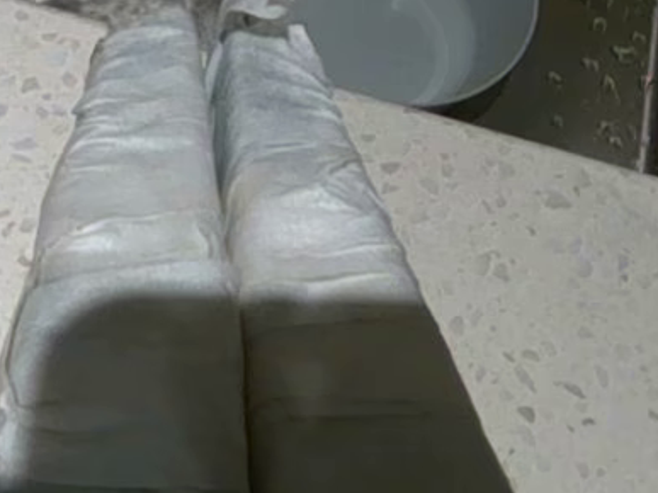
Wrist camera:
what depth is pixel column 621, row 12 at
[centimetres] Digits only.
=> 54.6
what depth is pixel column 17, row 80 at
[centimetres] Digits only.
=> 22.9
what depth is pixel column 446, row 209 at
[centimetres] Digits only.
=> 24.3
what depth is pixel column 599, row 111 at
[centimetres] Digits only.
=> 52.9
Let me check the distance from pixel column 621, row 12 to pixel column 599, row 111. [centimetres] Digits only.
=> 5.4
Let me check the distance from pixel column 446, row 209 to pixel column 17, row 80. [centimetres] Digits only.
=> 9.6
